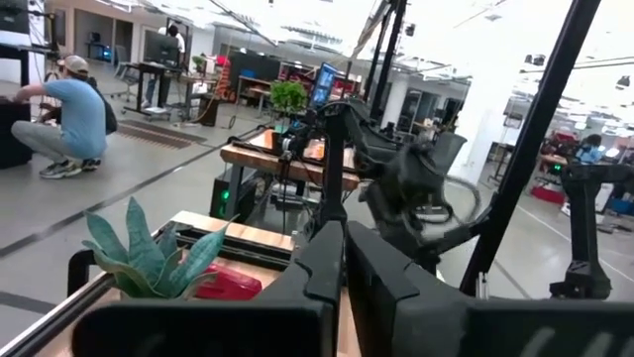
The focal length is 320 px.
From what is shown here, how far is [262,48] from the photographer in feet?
17.51

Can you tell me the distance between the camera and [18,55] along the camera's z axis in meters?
3.42

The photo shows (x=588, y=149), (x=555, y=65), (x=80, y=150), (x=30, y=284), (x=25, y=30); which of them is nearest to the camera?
(x=555, y=65)

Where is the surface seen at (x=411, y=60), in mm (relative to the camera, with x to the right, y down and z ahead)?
(1475, -1916, 5099)

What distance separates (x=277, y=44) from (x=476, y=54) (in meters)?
3.10

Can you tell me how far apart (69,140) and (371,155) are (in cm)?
325.1

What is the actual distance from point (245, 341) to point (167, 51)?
20.027ft

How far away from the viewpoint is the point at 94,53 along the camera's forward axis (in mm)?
5146

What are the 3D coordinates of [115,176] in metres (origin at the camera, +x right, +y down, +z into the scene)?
(-2.114, -0.053, 3.301)

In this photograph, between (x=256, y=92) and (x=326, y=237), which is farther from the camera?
(x=256, y=92)

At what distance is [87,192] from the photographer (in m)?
2.82

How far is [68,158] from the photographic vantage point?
10.062 ft

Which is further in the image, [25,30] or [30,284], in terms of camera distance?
[25,30]

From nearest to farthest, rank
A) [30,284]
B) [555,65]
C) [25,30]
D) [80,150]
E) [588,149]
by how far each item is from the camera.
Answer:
[555,65], [30,284], [80,150], [25,30], [588,149]

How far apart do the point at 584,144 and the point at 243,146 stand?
5411mm

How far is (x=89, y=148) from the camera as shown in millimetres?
2961

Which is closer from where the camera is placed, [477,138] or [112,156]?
[112,156]

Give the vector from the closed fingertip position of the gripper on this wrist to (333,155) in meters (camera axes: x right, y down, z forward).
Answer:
(0.022, -0.078, 0.628)

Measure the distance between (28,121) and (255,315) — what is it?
4.15 meters

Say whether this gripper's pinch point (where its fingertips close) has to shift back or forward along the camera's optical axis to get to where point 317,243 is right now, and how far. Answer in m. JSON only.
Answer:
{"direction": "back", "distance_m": 0.024}

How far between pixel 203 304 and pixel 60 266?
2.45 meters

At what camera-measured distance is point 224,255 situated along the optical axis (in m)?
0.76

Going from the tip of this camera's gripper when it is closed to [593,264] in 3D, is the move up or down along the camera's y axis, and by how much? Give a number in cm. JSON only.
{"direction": "down", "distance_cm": 16.7}

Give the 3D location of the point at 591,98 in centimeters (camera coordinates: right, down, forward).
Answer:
(404.7, -122.3, 470.4)

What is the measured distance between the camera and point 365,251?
0.266 ft

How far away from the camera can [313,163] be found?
6.089 feet

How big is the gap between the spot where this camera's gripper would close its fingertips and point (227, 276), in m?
0.56
